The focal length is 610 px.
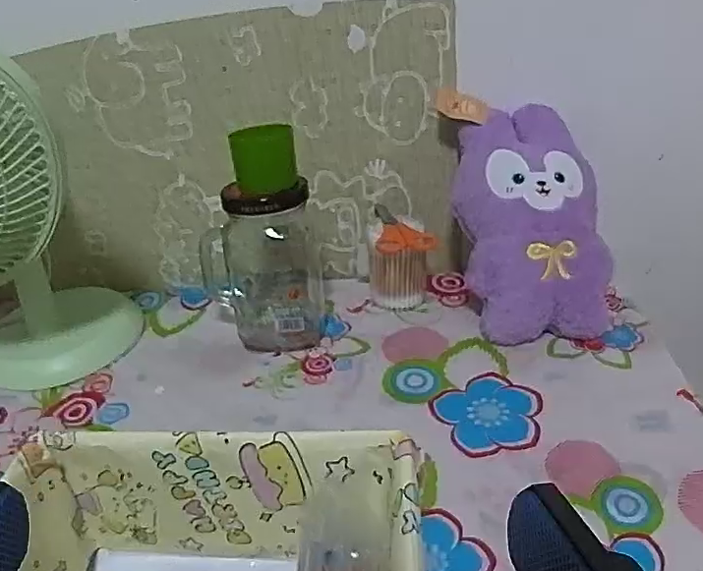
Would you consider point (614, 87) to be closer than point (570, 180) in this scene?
No

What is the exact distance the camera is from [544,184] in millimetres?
508

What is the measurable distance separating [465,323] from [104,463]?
1.165 feet

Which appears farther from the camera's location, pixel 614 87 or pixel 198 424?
pixel 614 87

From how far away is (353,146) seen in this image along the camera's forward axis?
0.594 meters

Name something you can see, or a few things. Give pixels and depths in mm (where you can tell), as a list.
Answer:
- purple plush bunny (538,226): 496 mm
- table (646,423): 405 mm
- glass jar (277,275)
- green cup (264,159): 461 mm

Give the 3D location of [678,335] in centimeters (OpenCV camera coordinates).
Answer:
(42.2, 5.7, 69.3)

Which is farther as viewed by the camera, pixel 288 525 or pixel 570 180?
pixel 570 180

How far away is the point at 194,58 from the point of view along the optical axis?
0.550m

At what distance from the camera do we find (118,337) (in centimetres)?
54.3

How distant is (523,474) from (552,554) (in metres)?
0.298

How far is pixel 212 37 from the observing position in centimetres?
54.1

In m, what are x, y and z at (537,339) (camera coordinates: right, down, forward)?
(0.165, 0.046, 0.516)

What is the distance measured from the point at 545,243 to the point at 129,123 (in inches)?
16.44

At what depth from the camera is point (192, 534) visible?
0.976 ft

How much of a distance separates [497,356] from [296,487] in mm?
263

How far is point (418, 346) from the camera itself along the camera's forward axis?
1.701 ft

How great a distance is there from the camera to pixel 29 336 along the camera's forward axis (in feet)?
1.738
